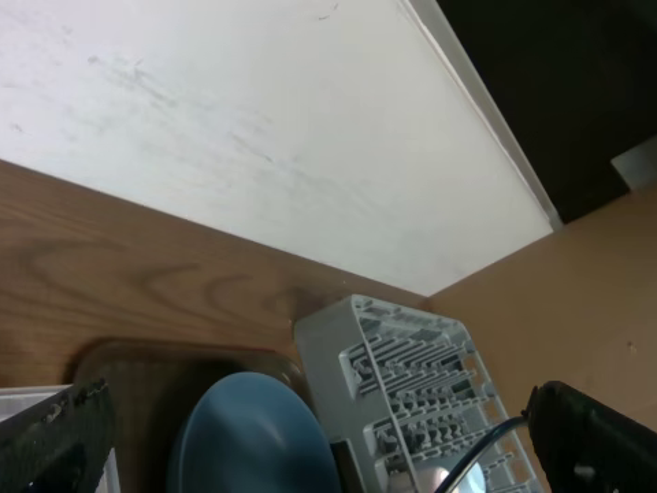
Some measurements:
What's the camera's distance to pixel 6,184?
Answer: 39.6 cm
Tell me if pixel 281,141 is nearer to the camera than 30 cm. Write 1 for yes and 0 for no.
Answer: 0
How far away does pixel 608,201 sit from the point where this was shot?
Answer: 101.4 cm
